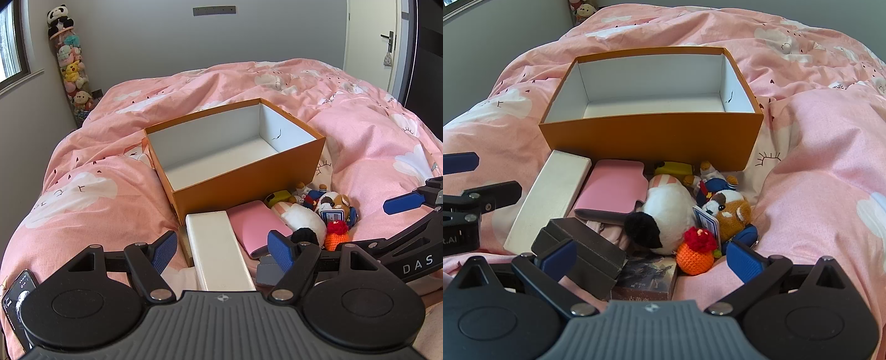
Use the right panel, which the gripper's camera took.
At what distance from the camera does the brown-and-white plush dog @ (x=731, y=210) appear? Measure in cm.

26.4 cm.

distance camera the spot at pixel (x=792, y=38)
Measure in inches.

21.5 in.

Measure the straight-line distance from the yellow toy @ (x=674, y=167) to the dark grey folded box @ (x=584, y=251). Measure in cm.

17.5 cm.

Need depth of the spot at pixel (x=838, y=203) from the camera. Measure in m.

0.210 m.

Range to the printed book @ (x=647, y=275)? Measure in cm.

23.3 cm.

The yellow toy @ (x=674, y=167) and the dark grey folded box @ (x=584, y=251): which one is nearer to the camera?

The dark grey folded box.

